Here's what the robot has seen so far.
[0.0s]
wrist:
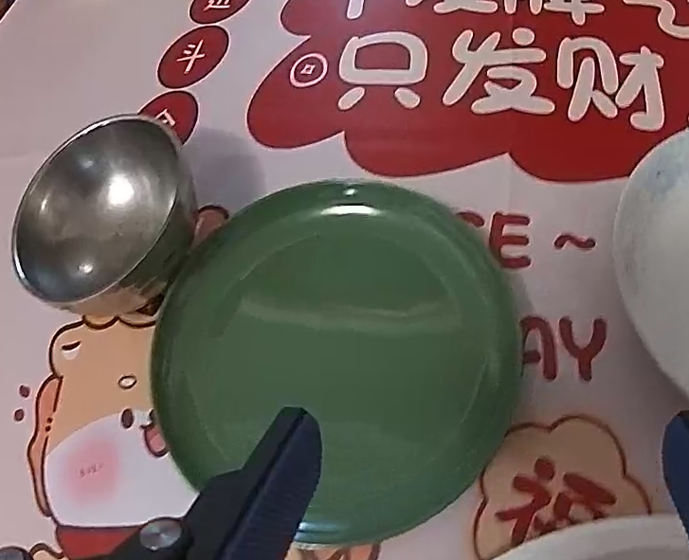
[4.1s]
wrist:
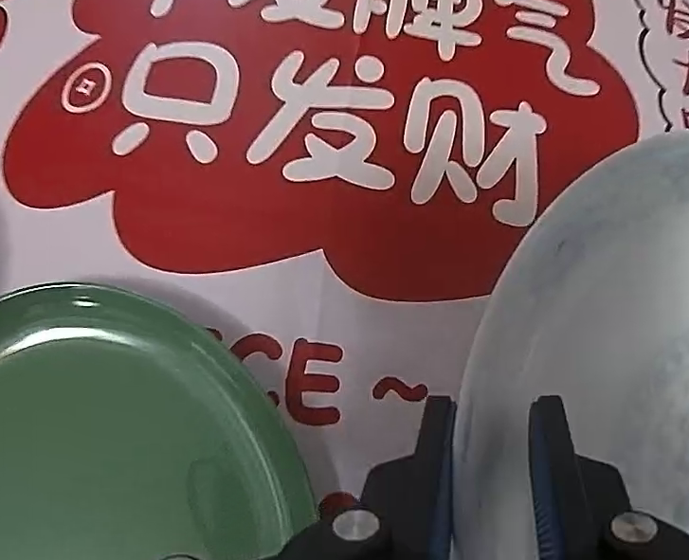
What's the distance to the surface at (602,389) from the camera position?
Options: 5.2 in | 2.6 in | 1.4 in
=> 5.2 in
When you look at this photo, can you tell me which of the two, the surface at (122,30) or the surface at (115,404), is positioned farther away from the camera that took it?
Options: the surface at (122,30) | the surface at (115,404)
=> the surface at (122,30)
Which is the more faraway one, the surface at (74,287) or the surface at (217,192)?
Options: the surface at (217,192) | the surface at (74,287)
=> the surface at (217,192)
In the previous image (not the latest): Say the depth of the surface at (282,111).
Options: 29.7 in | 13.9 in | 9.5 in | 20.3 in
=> 13.9 in
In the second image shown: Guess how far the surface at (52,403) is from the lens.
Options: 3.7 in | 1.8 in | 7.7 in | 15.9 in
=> 7.7 in
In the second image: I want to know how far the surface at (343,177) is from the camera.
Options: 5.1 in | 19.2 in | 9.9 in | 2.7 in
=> 9.9 in
